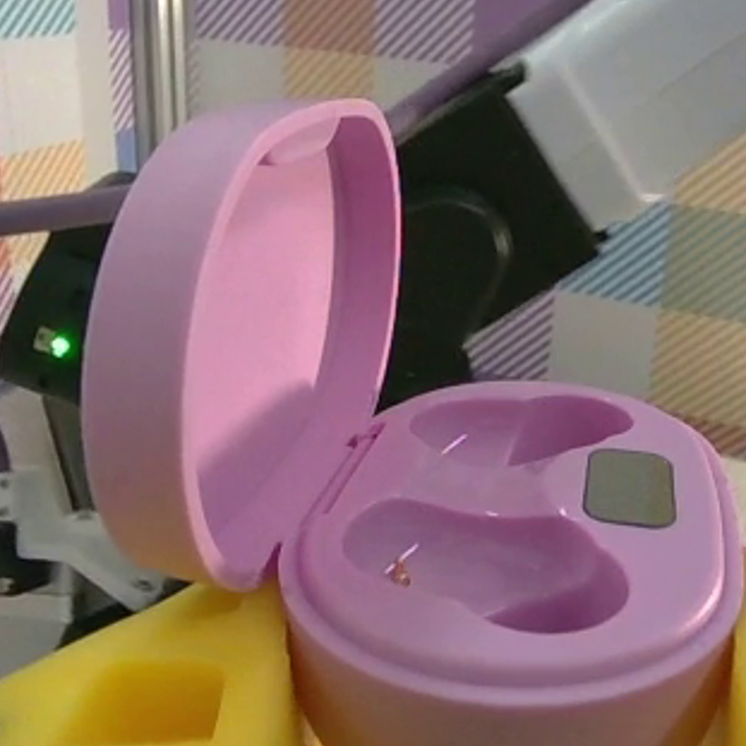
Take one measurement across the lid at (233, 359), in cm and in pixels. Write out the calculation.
Physical size ≈ 3.7 cm
Edge pixels: (190, 575), (285, 103)
Apparent size = √((285 - 190)² + (575 - 103)²) = 481 px
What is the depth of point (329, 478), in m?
0.092
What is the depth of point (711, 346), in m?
0.761
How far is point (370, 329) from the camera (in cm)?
11.3
